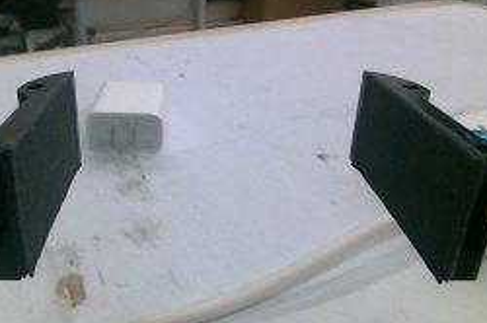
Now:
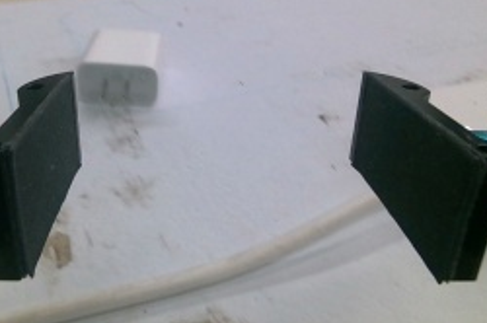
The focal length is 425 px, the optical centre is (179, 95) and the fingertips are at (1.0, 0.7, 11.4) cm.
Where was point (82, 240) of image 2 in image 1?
[95, 279]
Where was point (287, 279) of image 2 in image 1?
[293, 310]
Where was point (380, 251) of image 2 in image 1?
[383, 281]
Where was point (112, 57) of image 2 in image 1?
[118, 107]
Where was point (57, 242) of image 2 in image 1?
[71, 282]
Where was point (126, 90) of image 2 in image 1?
[133, 137]
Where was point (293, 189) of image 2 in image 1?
[295, 224]
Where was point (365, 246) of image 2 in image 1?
[368, 276]
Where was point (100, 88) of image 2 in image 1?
[108, 136]
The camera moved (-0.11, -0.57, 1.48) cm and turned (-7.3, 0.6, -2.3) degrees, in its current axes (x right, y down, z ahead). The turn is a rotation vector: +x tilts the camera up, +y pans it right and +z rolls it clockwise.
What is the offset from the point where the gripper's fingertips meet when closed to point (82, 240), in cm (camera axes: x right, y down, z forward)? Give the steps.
Match in image 1: (95, 279)
Lens distortion: small
Corrected for the turn = (95, 279) rotated by (7.3, -0.6, 2.3) degrees = (88, 215)
Parallax in y = 215 - 240 = -25 px
Pixels from centre = 215 - 95 = 120 px
Depth = (focal length * move down - pixels from centre * move ahead) / parallax = (425 * (-0.57) - 120 * 1.48) / (-25) = (-242.25 - 177.6) / (-25) = -419.85 / (-25) = 16.8 cm
Right of the camera = (x - centre x) * depth / focal length = (82 - 179) * 16.8 / 425 = -3.8 cm
Down from the camera = (y - centre y) * depth / focal length = (240 - 95) * 16.8 / 425 = 5.7 cm
From the fingertips = (right, down, depth) - fingertips = (-3.8, 5.7, 16.8) - (1.0, 0.7, 11.4) = (-4.8, 5.0, 5.4) cm
Between the fingers? no
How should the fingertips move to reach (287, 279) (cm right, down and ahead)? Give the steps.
Match in image 1: (293, 310)
Lens distortion: small
Corrected for the turn = (293, 310) rotated by (7.3, -0.6, 2.3) degrees = (275, 249)
Parallax in y = 249 - 279 = -30 px
Pixels from centre = 249 - 95 = 154 px
Depth = (focal length * move down - pixels from centre * move ahead) / parallax = (425 * (-0.57) - 154 * 1.48) / (-30) = (-242.25 - 227.92) / (-30) = -470.17 / (-30) = 15.7 cm
Right of the camera = (x - centre x) * depth / focal length = (287 - 179) * 15.7 / 425 = 4.0 cm
Down from the camera = (y - centre y) * depth / focal length = (279 - 95) * 15.7 / 425 = 6.8 cm
From the fingertips = (right, down, depth) - fingertips = (4.0, 6.8, 15.7) - (1.0, 0.7, 11.4) = (3.0, 6.1, 4.3) cm
Between the fingers? no
